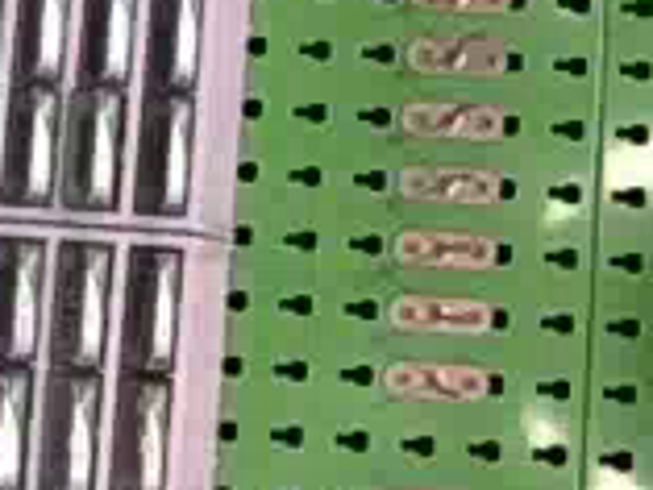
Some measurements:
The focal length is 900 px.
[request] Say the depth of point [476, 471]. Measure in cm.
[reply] Depth: 68.2 centimetres.
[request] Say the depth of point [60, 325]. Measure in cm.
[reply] Depth: 54.0 centimetres.
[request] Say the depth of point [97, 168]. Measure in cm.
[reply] Depth: 53.8 centimetres.
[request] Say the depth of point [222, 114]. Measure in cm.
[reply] Depth: 62.0 centimetres.
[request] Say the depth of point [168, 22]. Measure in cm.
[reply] Depth: 55.1 centimetres.
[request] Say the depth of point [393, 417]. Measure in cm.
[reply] Depth: 68.5 centimetres.
